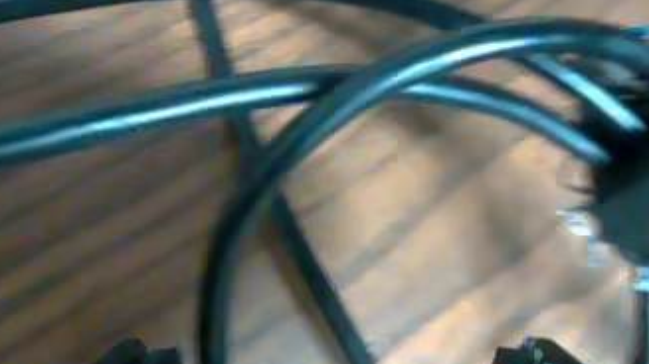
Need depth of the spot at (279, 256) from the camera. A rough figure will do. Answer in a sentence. The distance between the lens and the spot at (279, 256) is 13 cm.
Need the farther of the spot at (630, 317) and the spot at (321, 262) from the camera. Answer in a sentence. Between the spot at (630, 317) and the spot at (321, 262), the one lying at greater depth is the spot at (630, 317).
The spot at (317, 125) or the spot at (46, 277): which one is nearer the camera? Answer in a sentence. Of the spot at (46, 277) and the spot at (317, 125), the one nearer the lens is the spot at (317, 125).
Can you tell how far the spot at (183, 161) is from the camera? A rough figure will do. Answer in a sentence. The camera depth at the spot at (183, 161) is 13 cm.
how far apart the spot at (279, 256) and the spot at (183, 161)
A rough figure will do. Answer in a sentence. The 3D distance between the spot at (279, 256) and the spot at (183, 161) comes to 3 cm.
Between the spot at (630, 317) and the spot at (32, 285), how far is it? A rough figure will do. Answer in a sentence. The distance separating the spot at (32, 285) and the spot at (630, 317) is roughly 15 cm.
